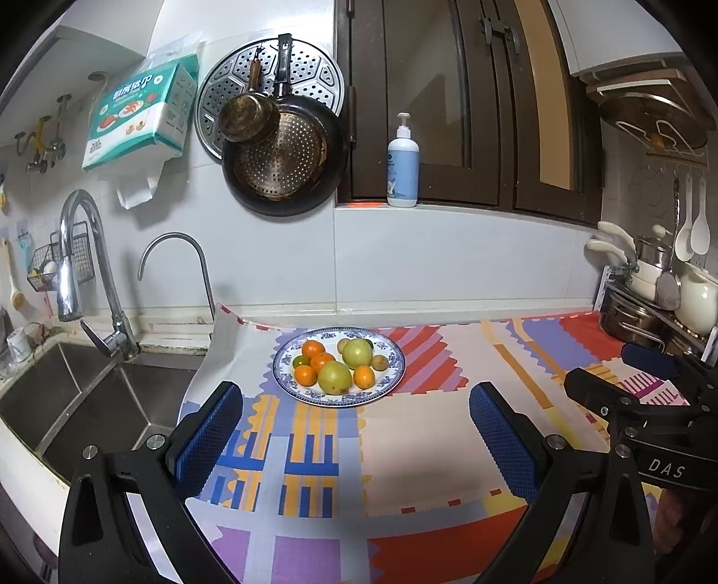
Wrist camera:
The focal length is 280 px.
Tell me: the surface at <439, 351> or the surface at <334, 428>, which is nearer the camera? The surface at <334, 428> is in front.
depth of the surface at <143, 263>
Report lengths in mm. Close to 320 millimetres.
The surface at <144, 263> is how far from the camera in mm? 321 millimetres.
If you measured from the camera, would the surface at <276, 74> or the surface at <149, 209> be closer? Going with the surface at <276, 74>.
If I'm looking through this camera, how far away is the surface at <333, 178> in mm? Roughly 434 millimetres from the viewpoint.
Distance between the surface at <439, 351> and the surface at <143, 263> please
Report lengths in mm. I get 524 millimetres.
